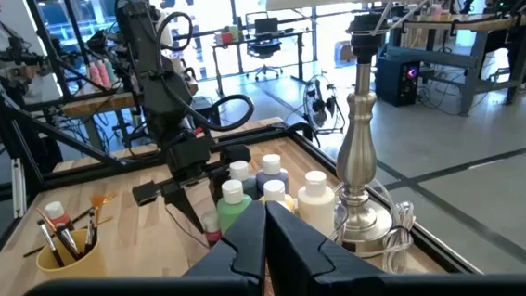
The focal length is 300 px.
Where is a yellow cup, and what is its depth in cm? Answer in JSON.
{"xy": [87, 267], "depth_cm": 40.5}
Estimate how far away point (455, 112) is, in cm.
294.6
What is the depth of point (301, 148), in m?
0.85
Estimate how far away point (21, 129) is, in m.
0.76
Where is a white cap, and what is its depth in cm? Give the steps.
Location: (231, 186)
Opposite edges: (232, 180), (232, 203)
Apparent size = 203 − 180 = 23 px
Real size ≈ 3.0 cm
Depth = focal length × real size / apparent size = 300 × 3.0 / 23 = 39.1 cm
